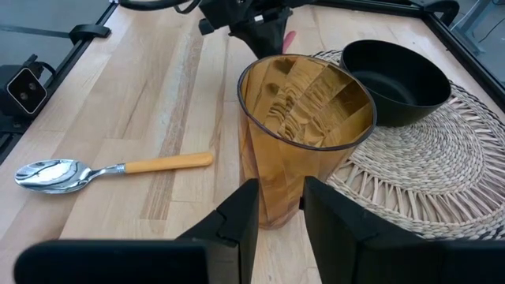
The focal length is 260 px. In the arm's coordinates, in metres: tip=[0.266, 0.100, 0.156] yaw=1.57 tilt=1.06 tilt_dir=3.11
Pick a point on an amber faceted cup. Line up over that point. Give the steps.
Amber faceted cup: at (308, 106)
Going straight down, the gripper lands at: (253, 276)
Error right in the image: about 0.038 m
Error up in the image: about 0.106 m
Image right, in the arm's axes = (cos(yaw), sin(yaw)) = (cos(1.57), sin(1.57)) = (0.001, 1.000)
Image up, in the arm's axes = (-sin(yaw), cos(yaw)) = (-1.000, 0.001)
Move = error right * image right + error up * image up = 0.038 * (0.001, 1.000) + 0.106 * (-1.000, 0.001) = (-0.106, 0.038) m
Goal = tip + move = (0.266, 0.100) + (-0.106, 0.038) = (0.160, 0.138) m
Length of the move = sqrt((-0.106)^2 + 0.038^2) = 0.113 m
Already lined up (within 0.02 m)? 0.113 >= 0.02, so no
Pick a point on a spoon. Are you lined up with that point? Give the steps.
Spoon: at (53, 177)
Going straight down, the gripper lands at: (253, 276)
Error right in the image: about -0.200 m
Error up in the image: about 0.077 m
Image right, in the arm's axes = (cos(yaw), sin(yaw)) = (cos(1.57), sin(1.57)) = (0.001, 1.000)
Image up, in the arm's axes = (-sin(yaw), cos(yaw)) = (-1.000, 0.001)
Move = error right * image right + error up * image up = -0.200 * (0.001, 1.000) + 0.077 * (-1.000, 0.001) = (-0.077, -0.200) m
Goal = tip + move = (0.266, 0.100) + (-0.077, -0.200) = (0.189, -0.100) m
Length of the move = sqrt((-0.077)^2 + (-0.200)^2) = 0.214 m
Lined up (within 0.02 m)? 0.214 >= 0.02, so no
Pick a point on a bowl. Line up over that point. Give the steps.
Bowl: at (405, 82)
Going straight down, the gripper lands at: (253, 276)
Error right in the image: about 0.252 m
Error up in the image: about 0.294 m
Image right, in the arm's axes = (cos(yaw), sin(yaw)) = (cos(1.57), sin(1.57)) = (0.001, 1.000)
Image up, in the arm's axes = (-sin(yaw), cos(yaw)) = (-1.000, 0.001)
Move = error right * image right + error up * image up = 0.252 * (0.001, 1.000) + 0.294 * (-1.000, 0.001) = (-0.294, 0.252) m
Goal = tip + move = (0.266, 0.100) + (-0.294, 0.252) = (-0.028, 0.352) m
Length of the move = sqrt((-0.294)^2 + 0.252^2) = 0.387 m
Already lined up (within 0.02 m)? 0.387 >= 0.02, so no
